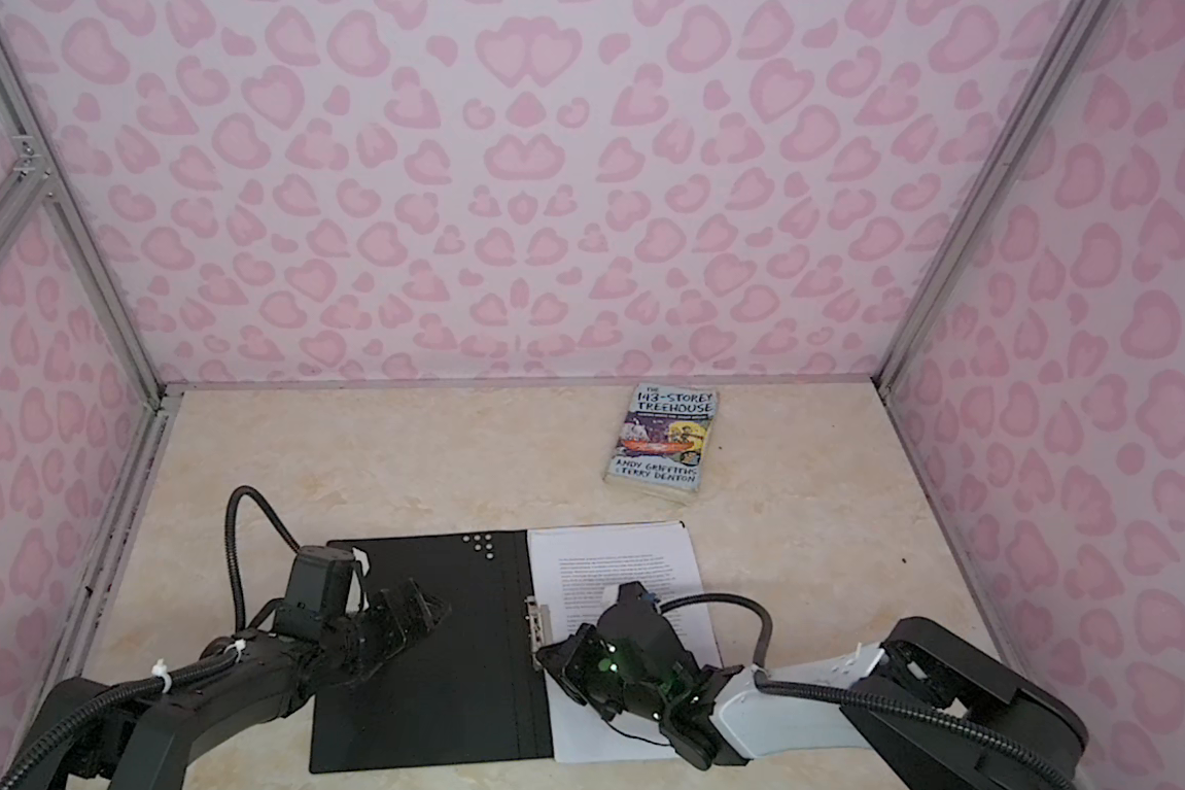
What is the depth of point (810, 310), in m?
1.166
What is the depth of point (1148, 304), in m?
0.797
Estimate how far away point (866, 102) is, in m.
0.934
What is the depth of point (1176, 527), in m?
0.778
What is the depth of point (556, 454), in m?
1.152
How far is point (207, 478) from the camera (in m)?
1.121
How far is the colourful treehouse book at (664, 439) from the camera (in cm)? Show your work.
Actual size ≈ 13.9 cm
Endpoints: (617, 428), (712, 450)
Apparent size = √((712 − 617)² + (450 − 428)²) = 98 px
Focal length ≈ 770 px
Distance from the camera = focal length × actual size ÷ apparent size = 770 × 13.9 ÷ 98 = 109.2 cm
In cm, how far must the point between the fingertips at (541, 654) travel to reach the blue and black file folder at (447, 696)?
12.1
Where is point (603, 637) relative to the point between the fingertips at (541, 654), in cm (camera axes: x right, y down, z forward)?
4.4, -6.7, -19.0
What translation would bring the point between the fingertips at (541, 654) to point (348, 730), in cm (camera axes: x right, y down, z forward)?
-22.4, 8.0, -2.9
